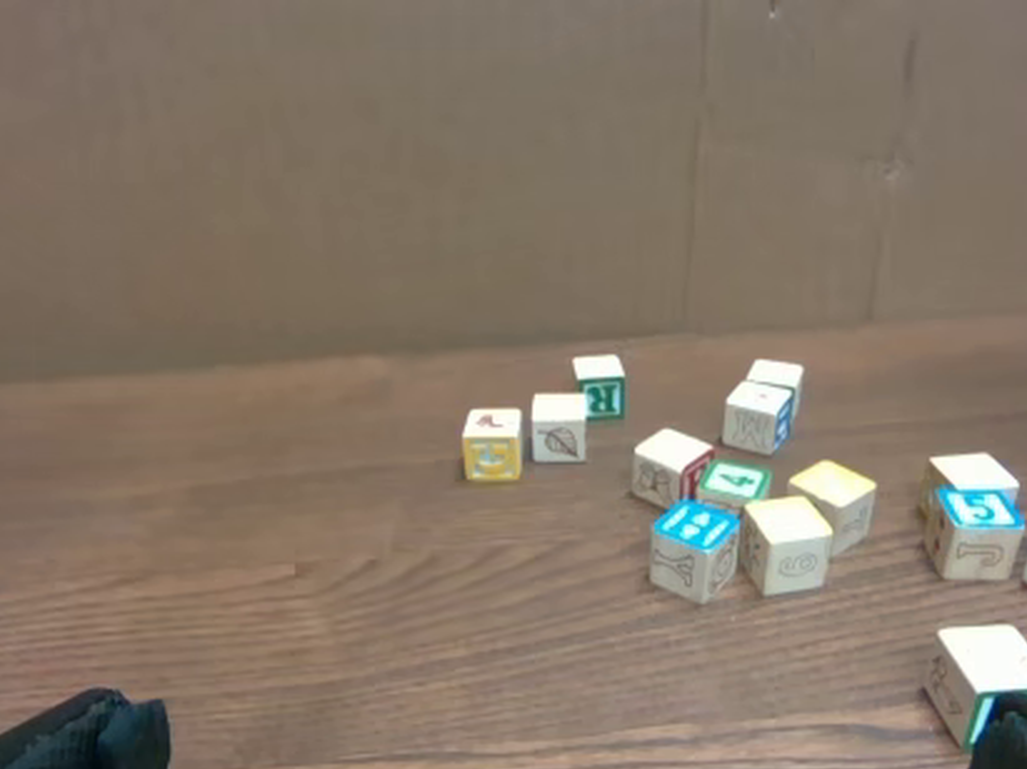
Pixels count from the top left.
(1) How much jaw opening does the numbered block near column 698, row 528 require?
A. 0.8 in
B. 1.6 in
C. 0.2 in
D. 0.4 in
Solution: B
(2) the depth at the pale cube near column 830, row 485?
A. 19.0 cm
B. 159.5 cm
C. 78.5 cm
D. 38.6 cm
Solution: D
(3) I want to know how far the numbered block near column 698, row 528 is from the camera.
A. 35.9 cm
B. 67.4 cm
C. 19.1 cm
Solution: A
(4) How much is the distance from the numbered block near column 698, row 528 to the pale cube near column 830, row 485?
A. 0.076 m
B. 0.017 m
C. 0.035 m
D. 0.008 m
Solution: A
